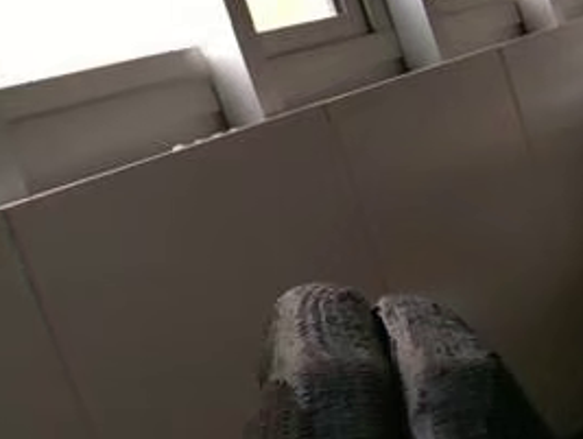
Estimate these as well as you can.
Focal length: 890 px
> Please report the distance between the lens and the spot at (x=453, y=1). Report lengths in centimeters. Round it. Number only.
72
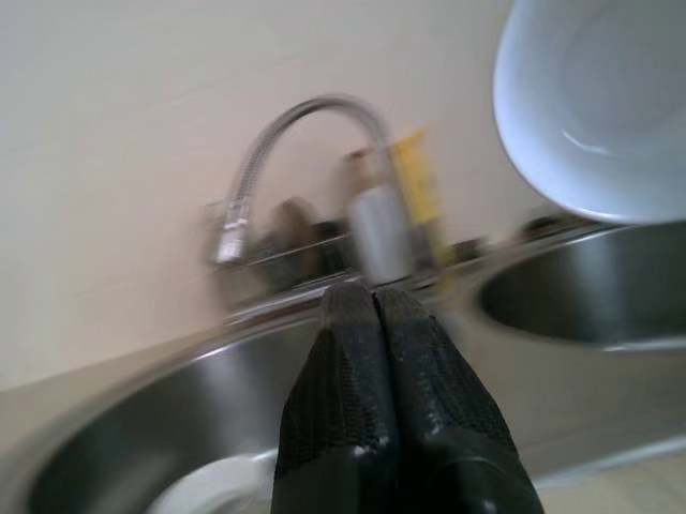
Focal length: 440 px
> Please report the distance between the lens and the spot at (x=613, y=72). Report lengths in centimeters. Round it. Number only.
21
